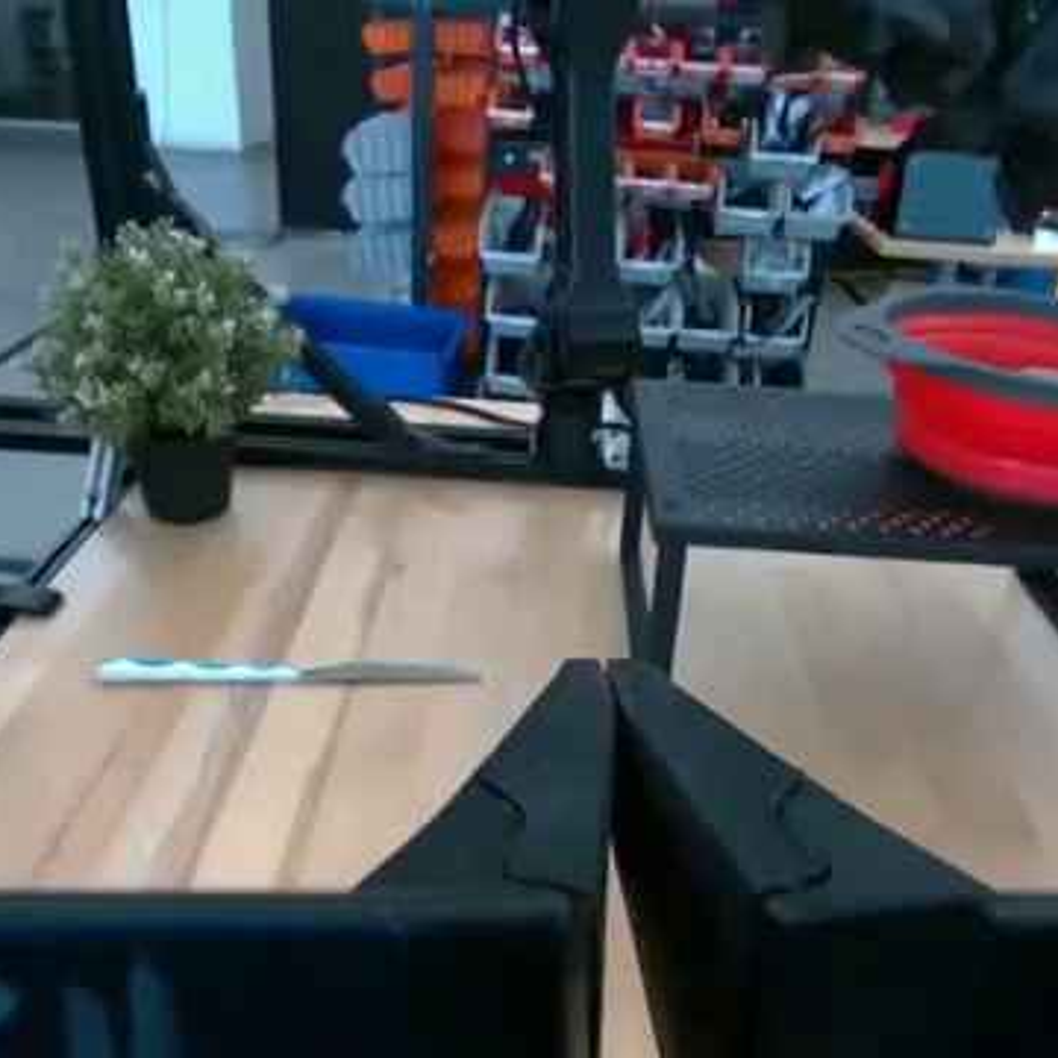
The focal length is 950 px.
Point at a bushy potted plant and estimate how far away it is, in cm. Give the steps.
Position in the image: (171, 339)
Edges: (117, 444), (207, 246)
Apparent size = √((207 − 117)² + (444 − 246)²) = 217 px
Physical size ≈ 14.9 cm
Depth = focal length × physical size / apparent size = 950 × 14.9 / 217 = 65.2 cm
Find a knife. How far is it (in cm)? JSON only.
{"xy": [127, 671], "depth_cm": 56.6}
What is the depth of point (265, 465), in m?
0.832
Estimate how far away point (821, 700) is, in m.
0.583
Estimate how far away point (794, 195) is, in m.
2.203
